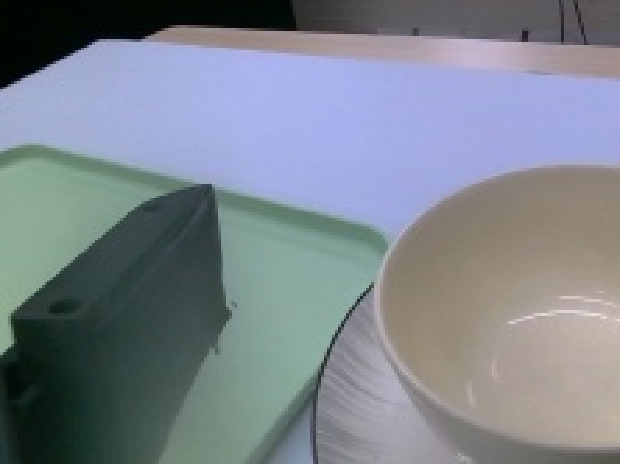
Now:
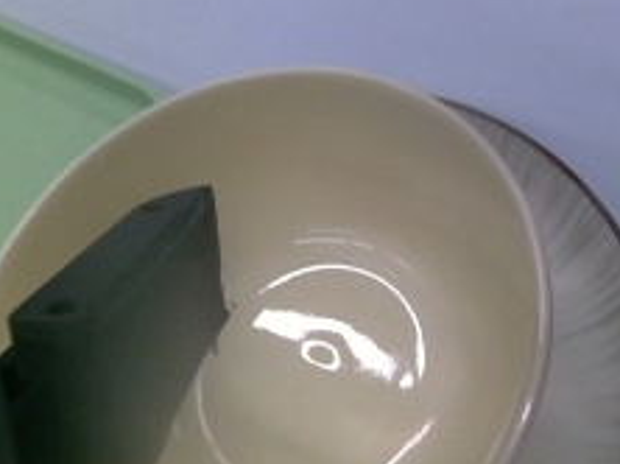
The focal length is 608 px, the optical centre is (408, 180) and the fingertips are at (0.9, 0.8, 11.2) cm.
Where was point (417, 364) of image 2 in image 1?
out of view
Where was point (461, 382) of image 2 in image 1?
out of view
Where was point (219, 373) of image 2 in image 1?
[491, 394]
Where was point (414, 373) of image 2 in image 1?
out of view
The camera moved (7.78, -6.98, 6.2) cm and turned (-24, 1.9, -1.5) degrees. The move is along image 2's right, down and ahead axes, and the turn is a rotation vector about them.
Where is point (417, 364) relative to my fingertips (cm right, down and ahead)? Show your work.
Same point in image 1: out of view, so can't triangulate
Depth: about 16.0 cm
Right of the camera = (x - centre x) * depth / focal length = (417 - 408) * 16.0 / 608 = 0.2 cm
Down from the camera = (y - centre y) * depth / focal length = (364 - 180) * 16.0 / 608 = 4.8 cm
From the fingertips = (right, down, depth) - fingertips = (0.2, 4.8, 16.0) - (0.9, 0.8, 11.2) = (-0.7, 4.0, 4.8) cm
Would the fingertips close on that exact spot? no
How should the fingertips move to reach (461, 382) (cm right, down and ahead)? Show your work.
Same point in image 1: out of view, so can't triangulate
Depth: about 15.3 cm
Right of the camera = (x - centre x) * depth / focal length = (461 - 408) * 15.3 / 608 = 1.3 cm
Down from the camera = (y - centre y) * depth / focal length = (382 - 180) * 15.3 / 608 = 5.1 cm
From the fingertips = (right, down, depth) - fingertips = (1.3, 5.1, 15.3) - (0.9, 0.8, 11.2) = (0.4, 4.3, 4.1) cm
Would the fingertips close on that exact spot? no
